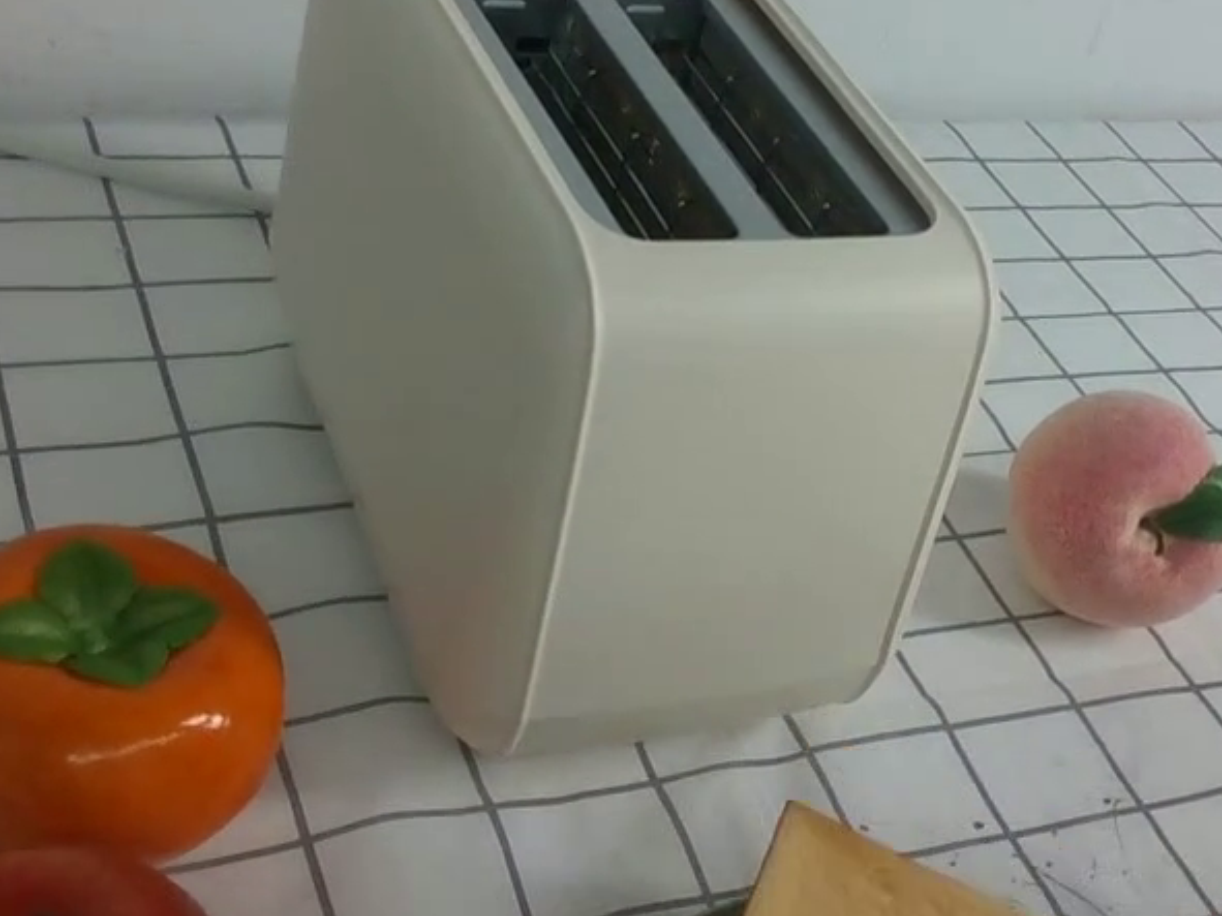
From where the picture was taken, the peach at <1119, 507> is about 0.571m away.
To fit around the peach at <1119, 507>, the fingers should spread 0.076m.
